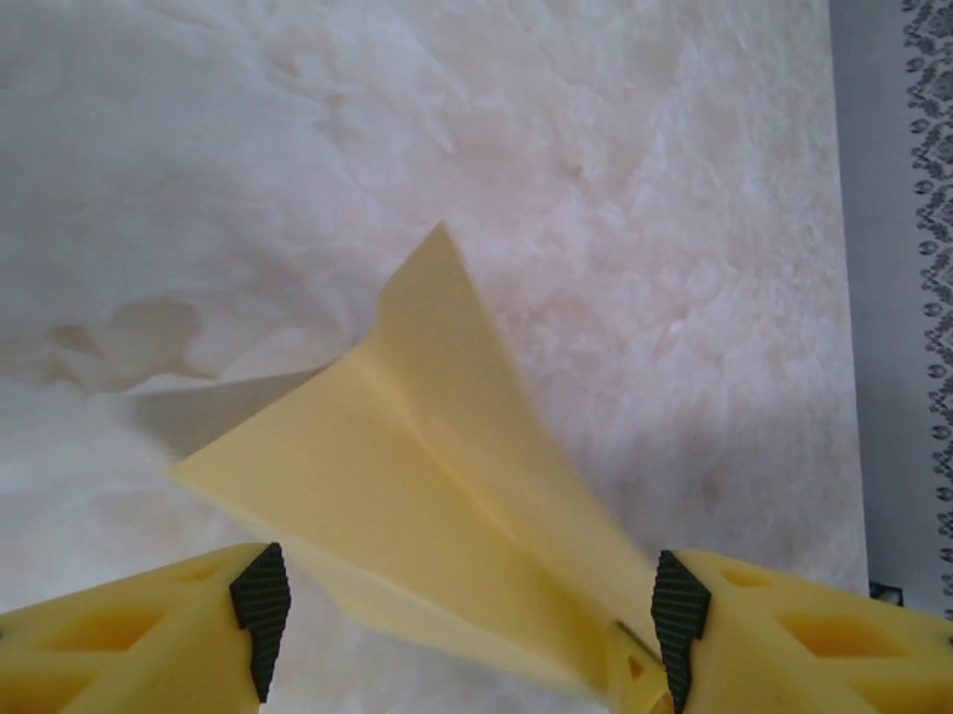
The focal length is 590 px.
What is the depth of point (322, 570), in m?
0.200
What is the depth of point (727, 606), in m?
0.071
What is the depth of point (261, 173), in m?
0.198
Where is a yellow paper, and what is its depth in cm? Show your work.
Pixel: (405, 475)
Edge pixels: (326, 370), (605, 672)
Span in pixels = sqrt((605 - 326)^2 + (672 - 370)^2) = 411 px
Physical span ≈ 13.7 cm
Depth = focal length * physical span / span in pixels = 590 * 13.7 / 411 = 19.7 cm
